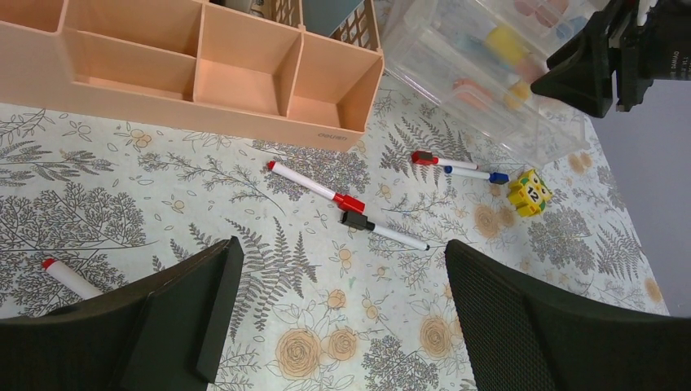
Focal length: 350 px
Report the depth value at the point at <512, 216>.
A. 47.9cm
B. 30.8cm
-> A
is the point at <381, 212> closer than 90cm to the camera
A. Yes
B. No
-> A
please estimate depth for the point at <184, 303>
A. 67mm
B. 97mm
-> B
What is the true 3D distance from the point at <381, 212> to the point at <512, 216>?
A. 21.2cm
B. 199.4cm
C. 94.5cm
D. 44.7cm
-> A
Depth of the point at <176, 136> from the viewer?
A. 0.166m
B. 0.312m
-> B
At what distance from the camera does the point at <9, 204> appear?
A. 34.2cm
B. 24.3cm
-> B
